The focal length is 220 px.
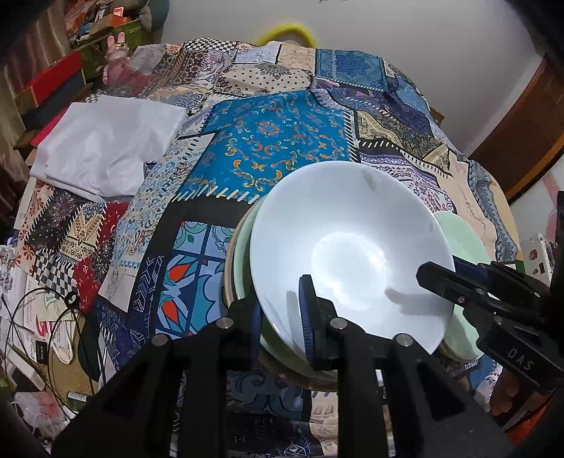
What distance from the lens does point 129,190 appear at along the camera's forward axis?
34.8 centimetres

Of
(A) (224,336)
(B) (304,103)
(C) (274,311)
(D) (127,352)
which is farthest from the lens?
(B) (304,103)

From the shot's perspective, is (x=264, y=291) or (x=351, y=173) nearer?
(x=264, y=291)

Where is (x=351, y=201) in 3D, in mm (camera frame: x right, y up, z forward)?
(53, 20, 160)

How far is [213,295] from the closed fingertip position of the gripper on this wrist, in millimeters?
58

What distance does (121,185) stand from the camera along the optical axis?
0.345 metres

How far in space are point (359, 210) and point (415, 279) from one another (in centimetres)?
7.2

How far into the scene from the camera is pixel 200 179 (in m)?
0.210

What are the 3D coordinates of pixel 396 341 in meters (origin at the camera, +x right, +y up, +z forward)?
(0.042, -0.042, 0.064)

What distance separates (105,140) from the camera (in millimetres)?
349

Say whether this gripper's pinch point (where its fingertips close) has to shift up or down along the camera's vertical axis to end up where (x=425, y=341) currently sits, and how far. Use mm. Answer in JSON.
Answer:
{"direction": "down", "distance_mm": 38}

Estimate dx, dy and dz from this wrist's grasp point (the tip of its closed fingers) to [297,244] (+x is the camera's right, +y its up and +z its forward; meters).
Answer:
(0.010, 0.023, 0.014)

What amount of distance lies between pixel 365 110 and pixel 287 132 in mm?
238

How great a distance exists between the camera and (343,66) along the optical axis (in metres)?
0.587

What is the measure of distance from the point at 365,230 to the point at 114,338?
0.844 ft

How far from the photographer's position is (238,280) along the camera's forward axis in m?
0.118

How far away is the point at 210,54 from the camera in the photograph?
0.609m

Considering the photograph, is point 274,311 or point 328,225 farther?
point 328,225

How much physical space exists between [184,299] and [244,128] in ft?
0.677

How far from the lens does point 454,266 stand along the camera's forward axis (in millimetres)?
125

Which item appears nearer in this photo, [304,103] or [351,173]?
[351,173]

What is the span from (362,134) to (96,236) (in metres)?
0.476

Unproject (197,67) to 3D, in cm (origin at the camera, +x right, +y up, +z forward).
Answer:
(-32.5, 61.2, 61.0)

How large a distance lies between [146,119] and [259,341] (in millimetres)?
513

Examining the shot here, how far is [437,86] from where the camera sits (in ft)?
3.804

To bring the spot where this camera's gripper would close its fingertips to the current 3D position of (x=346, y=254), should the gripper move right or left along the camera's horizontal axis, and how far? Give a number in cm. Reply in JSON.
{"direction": "right", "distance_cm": 4.8}

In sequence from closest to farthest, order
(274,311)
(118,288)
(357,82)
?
(274,311)
(118,288)
(357,82)
